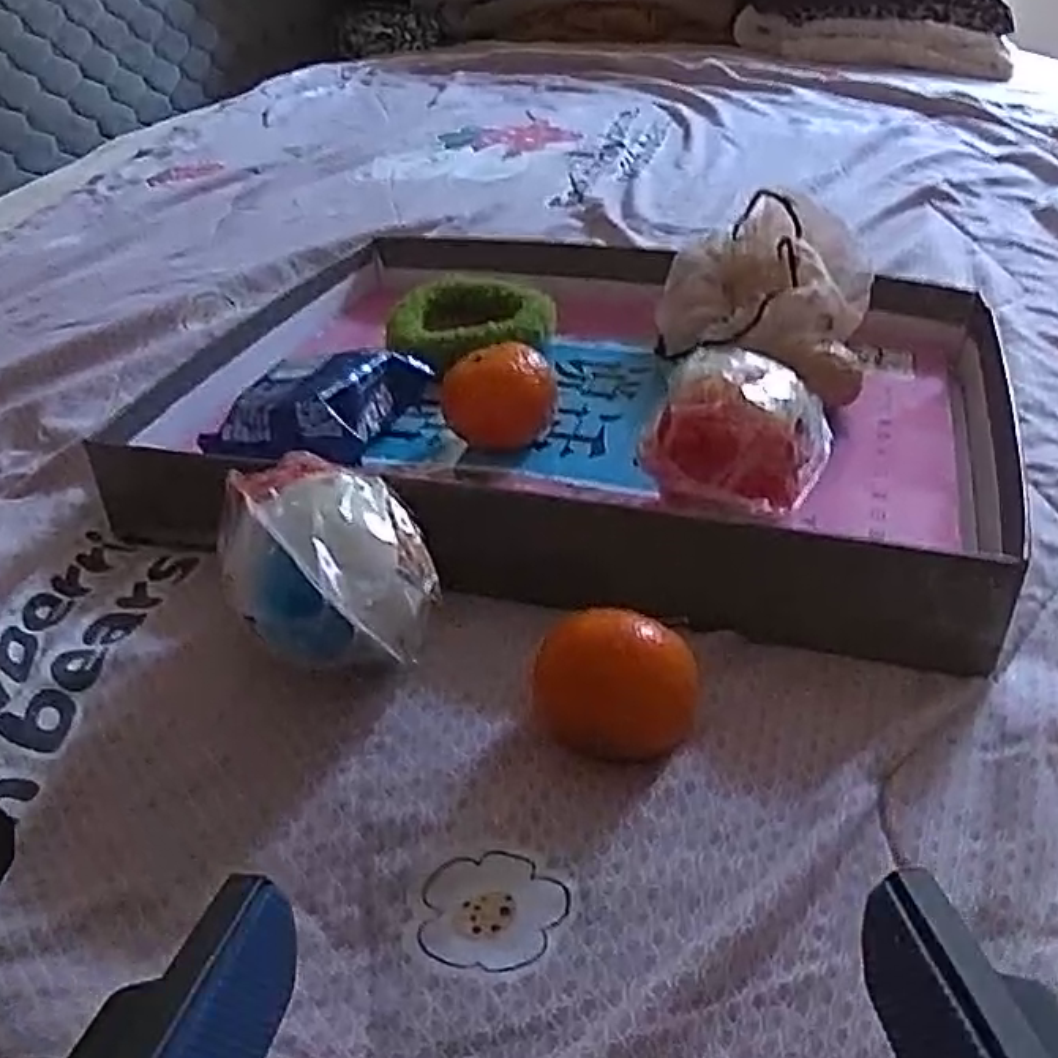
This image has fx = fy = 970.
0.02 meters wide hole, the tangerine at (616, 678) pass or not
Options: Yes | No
No
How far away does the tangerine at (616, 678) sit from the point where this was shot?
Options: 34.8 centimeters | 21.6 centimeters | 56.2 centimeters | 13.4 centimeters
21.6 centimeters
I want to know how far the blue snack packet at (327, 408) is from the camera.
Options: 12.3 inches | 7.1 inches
12.3 inches
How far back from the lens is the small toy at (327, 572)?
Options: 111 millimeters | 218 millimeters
218 millimeters
